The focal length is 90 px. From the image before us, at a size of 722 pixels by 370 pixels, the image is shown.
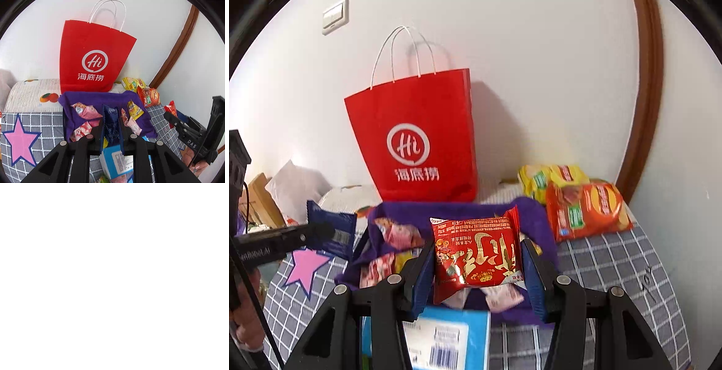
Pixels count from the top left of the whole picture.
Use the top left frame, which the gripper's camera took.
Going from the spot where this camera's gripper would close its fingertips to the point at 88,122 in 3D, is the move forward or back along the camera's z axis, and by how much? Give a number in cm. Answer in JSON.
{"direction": "forward", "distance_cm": 12.4}

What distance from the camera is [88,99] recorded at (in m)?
0.32

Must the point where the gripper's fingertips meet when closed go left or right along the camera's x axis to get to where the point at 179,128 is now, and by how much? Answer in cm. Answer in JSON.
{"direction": "right", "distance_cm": 13.0}

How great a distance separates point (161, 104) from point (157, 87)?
229 millimetres

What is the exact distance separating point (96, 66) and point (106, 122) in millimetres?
211

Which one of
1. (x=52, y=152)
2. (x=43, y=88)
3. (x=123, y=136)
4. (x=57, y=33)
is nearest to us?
(x=52, y=152)

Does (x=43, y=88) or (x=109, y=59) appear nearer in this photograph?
(x=109, y=59)

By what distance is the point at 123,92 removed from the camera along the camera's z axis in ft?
1.53

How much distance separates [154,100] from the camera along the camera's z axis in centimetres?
44.9

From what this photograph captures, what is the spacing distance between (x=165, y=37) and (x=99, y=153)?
64.3cm

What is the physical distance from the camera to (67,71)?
0.809 ft

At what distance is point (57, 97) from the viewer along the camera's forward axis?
0.963ft

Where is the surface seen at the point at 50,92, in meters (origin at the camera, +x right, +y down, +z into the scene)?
(-0.250, -0.020, 0.293)

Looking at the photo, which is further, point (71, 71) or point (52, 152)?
point (71, 71)

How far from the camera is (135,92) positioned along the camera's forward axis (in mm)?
450

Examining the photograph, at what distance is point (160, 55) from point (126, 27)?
0.35 meters

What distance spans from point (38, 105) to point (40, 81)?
13.5cm

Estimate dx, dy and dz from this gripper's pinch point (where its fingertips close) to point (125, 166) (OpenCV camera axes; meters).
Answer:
(0.039, 0.140, 0.036)

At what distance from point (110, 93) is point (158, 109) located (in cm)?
33.5

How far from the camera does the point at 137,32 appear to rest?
316mm

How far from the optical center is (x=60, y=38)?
0.753ft

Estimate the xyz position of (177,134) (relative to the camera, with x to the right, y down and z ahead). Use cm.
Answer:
(41.6, 23.1, 38.3)

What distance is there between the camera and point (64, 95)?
26.7 cm

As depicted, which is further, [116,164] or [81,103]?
[81,103]

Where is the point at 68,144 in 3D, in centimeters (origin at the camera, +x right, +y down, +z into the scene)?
(-3.9, 4.4, 6.5)

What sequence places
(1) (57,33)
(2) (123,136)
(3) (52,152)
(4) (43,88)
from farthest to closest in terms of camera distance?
1. (4) (43,88)
2. (1) (57,33)
3. (2) (123,136)
4. (3) (52,152)

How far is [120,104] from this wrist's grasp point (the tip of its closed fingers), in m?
0.25
